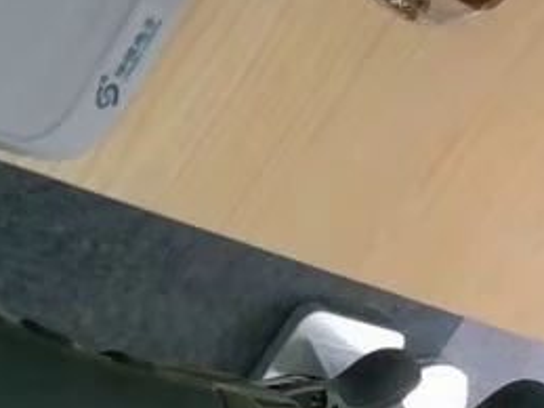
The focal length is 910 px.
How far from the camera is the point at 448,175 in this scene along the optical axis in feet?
1.61

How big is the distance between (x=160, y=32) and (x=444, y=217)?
0.23m

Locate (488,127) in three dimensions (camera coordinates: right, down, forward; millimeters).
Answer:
(119, -43, 489)

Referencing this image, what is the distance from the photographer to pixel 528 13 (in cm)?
46.4

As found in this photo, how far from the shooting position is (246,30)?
1.261 ft

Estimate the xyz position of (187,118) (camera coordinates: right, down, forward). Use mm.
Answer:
(-32, -35, 392)

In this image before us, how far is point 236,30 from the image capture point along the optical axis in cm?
38.2

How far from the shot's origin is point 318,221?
45.6cm

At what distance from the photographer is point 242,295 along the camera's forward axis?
5.001ft

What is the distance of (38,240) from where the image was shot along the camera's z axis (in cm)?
127.6

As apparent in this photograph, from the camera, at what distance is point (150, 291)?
142.0cm

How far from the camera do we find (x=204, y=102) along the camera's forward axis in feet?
1.29

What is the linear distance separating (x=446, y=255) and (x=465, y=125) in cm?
8.5

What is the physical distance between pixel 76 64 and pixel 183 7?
0.192 ft

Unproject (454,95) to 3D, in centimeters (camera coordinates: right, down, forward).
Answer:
(9.4, -5.6, 46.4)

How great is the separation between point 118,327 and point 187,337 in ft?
0.42

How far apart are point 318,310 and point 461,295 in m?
1.06
